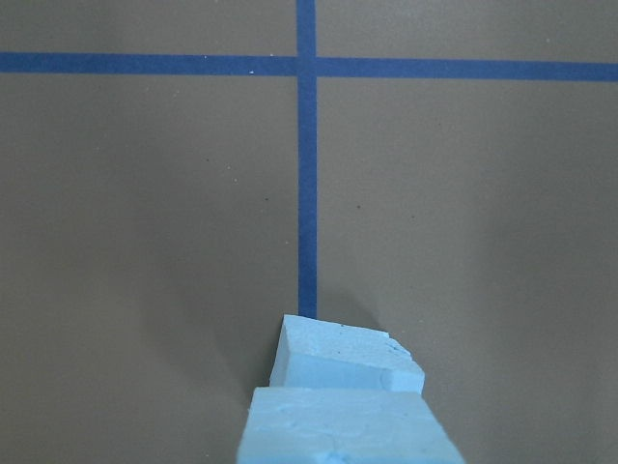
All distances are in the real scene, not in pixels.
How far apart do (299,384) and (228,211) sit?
0.325 feet

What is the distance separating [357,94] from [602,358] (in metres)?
0.206

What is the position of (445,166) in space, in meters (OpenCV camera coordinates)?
(0.074, -0.036, 0.243)

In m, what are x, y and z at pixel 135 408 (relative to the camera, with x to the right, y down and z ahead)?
(-0.093, 0.093, 0.240)

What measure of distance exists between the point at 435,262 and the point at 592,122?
0.117 m

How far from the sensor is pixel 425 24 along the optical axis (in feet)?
0.776

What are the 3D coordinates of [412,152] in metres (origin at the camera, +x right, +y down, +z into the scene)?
(0.056, -0.044, 0.241)

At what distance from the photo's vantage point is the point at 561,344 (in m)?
0.256

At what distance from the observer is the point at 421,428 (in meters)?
0.132

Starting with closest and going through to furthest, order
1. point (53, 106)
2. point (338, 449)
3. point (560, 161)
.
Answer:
point (338, 449)
point (53, 106)
point (560, 161)

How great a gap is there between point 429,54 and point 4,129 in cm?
22.2

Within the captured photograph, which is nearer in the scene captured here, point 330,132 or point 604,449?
point 330,132

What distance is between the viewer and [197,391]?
0.793 ft

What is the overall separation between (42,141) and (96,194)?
3.7 cm

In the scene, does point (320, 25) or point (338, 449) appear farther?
point (320, 25)

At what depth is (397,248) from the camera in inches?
9.62

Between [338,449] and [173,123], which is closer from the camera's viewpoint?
[338,449]

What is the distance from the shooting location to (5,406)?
23.4cm

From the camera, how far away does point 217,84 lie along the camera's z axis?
9.09 inches

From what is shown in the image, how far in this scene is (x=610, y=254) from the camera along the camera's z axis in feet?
0.834

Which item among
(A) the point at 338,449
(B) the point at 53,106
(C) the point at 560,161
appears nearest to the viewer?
(A) the point at 338,449

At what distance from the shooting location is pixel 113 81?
0.744 feet

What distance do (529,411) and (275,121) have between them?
217 millimetres
